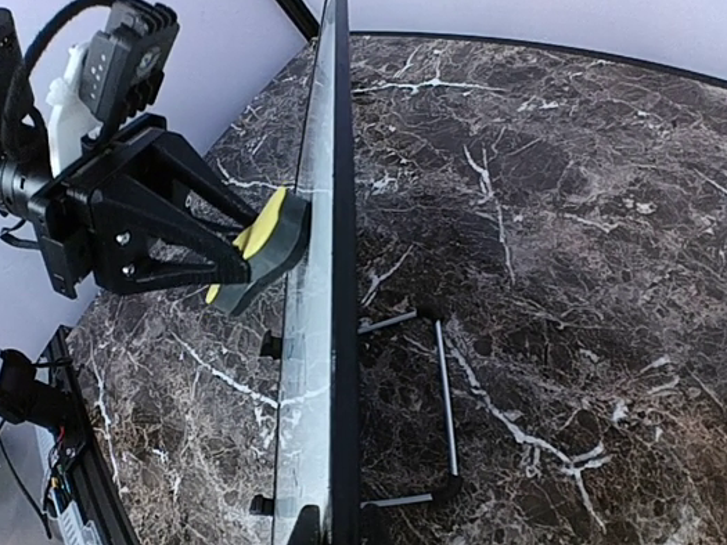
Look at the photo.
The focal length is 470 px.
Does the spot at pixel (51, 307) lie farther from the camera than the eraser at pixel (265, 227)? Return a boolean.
true
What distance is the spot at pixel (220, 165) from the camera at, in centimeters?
70.0 centimeters
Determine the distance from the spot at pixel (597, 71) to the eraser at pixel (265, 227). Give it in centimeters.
40.9 centimeters
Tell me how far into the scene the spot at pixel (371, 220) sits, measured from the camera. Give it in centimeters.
47.3 centimeters
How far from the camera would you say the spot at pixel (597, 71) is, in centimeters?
42.6 centimeters
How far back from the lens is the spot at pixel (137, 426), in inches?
19.3 inches
